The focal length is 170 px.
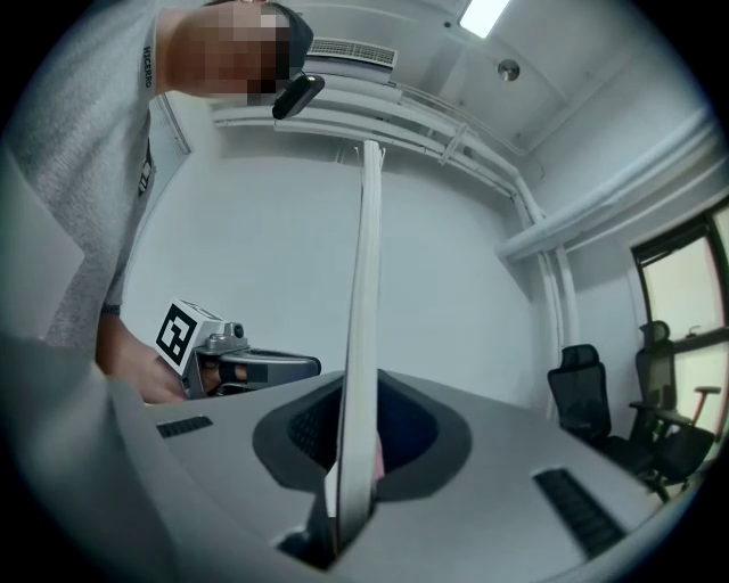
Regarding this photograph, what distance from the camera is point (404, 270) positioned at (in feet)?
3.453

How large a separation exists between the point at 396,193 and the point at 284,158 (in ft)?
2.934

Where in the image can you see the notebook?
[365, 285]

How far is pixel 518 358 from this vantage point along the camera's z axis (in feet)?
3.746

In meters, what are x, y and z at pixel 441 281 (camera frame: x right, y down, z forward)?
(0.512, -0.036, 1.097)

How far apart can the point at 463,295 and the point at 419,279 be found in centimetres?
36.5

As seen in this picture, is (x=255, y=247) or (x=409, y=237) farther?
(x=409, y=237)

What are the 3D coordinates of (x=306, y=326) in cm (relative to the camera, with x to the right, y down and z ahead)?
(-30.2, 20.3, 85.4)

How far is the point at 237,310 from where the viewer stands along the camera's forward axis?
0.772 metres

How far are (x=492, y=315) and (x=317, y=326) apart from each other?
50.19 inches

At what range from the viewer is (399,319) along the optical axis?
0.980 meters

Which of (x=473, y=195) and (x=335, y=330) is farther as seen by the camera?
(x=473, y=195)

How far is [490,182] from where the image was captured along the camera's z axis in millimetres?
1188

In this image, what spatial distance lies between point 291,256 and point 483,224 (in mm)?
1601

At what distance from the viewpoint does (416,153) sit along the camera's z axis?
4.404 feet

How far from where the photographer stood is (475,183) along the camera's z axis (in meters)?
1.448

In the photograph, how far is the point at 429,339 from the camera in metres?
0.998

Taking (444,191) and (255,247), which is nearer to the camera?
(255,247)
